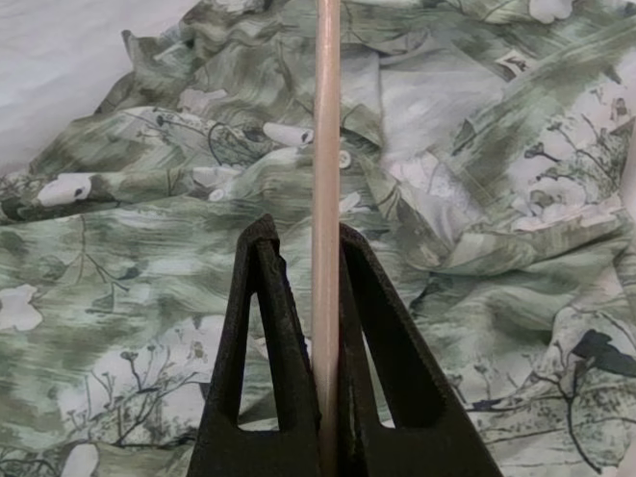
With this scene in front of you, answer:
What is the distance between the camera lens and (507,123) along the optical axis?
36.2cm

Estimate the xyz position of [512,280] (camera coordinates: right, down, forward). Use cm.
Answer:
(9.6, 2.1, 31.9)

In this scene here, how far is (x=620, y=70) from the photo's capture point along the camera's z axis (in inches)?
13.83

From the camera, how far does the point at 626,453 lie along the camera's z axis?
271mm

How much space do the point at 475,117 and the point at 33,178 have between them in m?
0.33

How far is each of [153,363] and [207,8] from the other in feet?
1.37

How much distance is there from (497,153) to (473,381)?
5.55 inches

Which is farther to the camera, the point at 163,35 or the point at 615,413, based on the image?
the point at 163,35

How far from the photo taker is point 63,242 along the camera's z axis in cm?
43.2

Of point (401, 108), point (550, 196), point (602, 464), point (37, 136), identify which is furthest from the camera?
point (37, 136)

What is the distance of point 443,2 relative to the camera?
1.473 feet

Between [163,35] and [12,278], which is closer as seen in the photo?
[12,278]

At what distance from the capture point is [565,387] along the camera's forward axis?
0.28 metres

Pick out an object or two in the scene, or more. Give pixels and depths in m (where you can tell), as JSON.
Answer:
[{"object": "shirt", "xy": [216, 251], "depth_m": 0.417}, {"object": "wire", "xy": [326, 107]}]

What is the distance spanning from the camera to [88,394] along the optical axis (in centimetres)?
36.7

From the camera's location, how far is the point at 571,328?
0.28 metres

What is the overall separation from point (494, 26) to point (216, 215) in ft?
0.78

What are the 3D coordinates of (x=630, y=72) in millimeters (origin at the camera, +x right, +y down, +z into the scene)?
(167, -89, 352)
